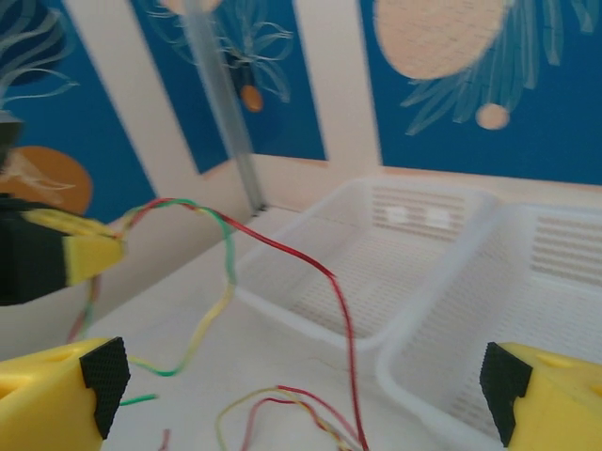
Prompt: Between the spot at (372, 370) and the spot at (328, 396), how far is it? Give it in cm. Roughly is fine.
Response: 6 cm

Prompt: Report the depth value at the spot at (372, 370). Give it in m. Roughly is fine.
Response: 0.42 m

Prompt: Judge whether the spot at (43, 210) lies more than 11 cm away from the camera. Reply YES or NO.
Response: YES

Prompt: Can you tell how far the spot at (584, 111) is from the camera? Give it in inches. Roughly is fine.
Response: 17 in

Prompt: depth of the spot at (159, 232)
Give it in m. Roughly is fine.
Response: 0.82 m

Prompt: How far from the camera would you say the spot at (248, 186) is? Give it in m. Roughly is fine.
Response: 0.96 m

